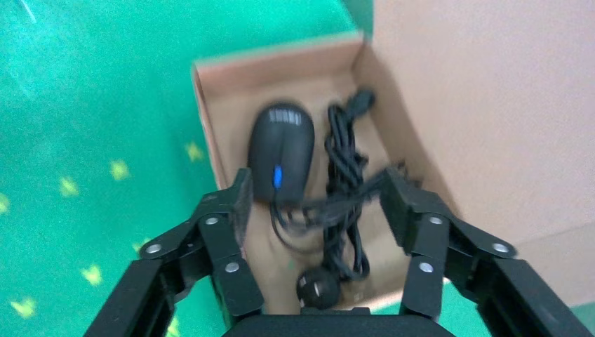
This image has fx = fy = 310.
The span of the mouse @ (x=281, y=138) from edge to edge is 6 cm.
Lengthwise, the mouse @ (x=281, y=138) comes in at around 10 cm.
